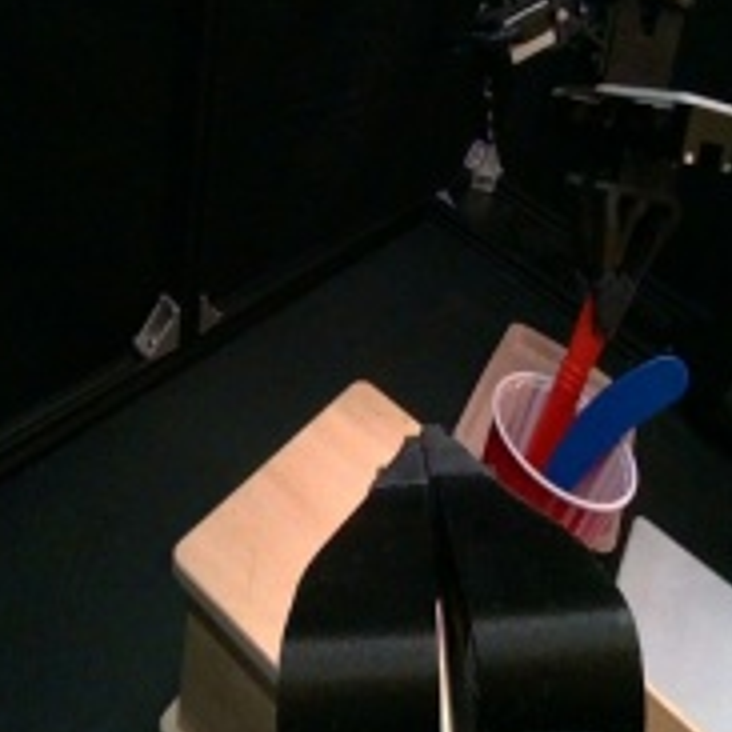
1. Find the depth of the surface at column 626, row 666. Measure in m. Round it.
0.07 meters
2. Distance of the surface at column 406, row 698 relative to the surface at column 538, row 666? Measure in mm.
15 millimeters
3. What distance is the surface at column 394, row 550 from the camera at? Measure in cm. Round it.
9 centimeters
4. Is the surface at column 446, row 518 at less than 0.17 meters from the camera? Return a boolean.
True
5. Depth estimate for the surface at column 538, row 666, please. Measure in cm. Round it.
7 centimeters
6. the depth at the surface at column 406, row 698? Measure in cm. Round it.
7 centimeters
